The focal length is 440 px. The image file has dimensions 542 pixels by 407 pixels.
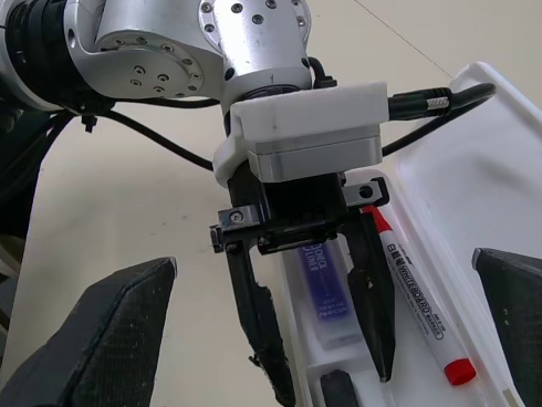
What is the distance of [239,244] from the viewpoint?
7.66 inches

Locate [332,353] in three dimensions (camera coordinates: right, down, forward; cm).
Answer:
(3.3, 7.9, 22.7)

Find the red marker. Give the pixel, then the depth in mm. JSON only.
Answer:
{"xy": [416, 301], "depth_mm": 235}

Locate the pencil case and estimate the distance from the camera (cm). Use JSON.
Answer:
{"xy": [511, 167], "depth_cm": 21.8}

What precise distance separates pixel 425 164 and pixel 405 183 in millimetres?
21

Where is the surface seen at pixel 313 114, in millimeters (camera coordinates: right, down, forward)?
(14, -28, 139)

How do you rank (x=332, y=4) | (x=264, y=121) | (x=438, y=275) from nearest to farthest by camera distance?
(x=264, y=121), (x=438, y=275), (x=332, y=4)

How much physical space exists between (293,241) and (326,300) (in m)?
0.053

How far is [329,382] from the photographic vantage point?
0.210m

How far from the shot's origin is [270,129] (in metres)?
0.139

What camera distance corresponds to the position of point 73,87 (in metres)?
0.257

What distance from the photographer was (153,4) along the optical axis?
8.67 inches

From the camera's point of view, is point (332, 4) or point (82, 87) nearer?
point (82, 87)

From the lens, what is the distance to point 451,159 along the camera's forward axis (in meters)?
0.260

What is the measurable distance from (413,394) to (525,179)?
0.390 ft

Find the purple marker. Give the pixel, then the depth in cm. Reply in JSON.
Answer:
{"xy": [325, 290], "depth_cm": 24.3}

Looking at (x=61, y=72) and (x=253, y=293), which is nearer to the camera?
(x=253, y=293)

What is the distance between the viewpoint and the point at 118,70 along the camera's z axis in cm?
23.8

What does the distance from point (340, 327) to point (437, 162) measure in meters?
0.122

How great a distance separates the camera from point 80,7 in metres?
0.234
